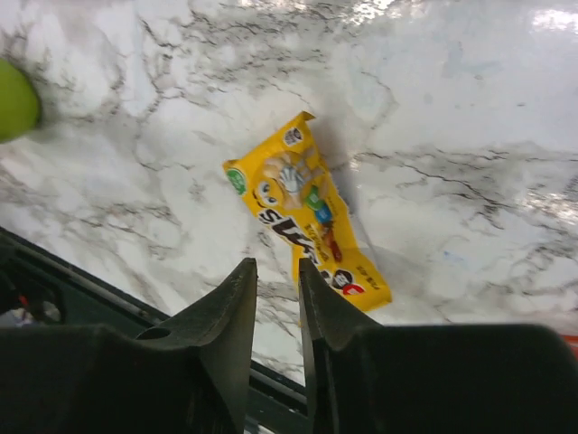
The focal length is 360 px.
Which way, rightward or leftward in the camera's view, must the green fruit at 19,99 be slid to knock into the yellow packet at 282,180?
rightward
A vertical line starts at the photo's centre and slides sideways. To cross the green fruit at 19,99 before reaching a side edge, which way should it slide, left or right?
left
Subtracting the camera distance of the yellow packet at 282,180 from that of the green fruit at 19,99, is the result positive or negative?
positive
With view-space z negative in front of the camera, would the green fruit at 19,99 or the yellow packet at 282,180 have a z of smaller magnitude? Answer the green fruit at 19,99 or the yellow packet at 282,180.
the yellow packet
